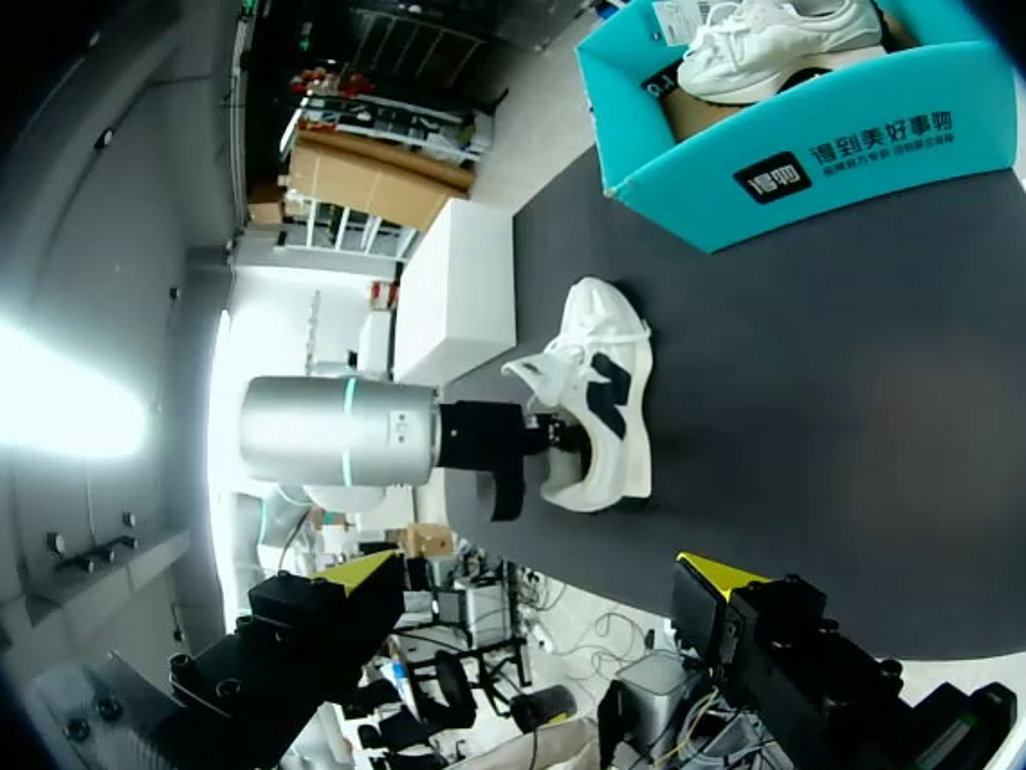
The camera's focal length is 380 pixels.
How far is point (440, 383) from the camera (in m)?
0.980
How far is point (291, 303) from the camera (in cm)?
396.0
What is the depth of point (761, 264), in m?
0.309
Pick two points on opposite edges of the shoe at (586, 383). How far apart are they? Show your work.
True size: about 23.6 cm
Edge pixels: (564, 313), (622, 497)
Size in pixels = sqrt((622 - 564)^2 + (497 - 313)^2) = 193 px
